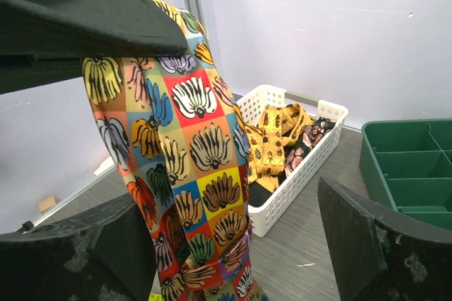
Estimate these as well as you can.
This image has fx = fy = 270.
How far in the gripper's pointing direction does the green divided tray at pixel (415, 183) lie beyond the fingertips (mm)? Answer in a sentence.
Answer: Projected onto the approach axis, the distance from the fingertips to the green divided tray at pixel (415, 183) comes to 135 mm.
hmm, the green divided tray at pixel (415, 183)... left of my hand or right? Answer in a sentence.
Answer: For alignment with the green divided tray at pixel (415, 183), the direction of travel is right.
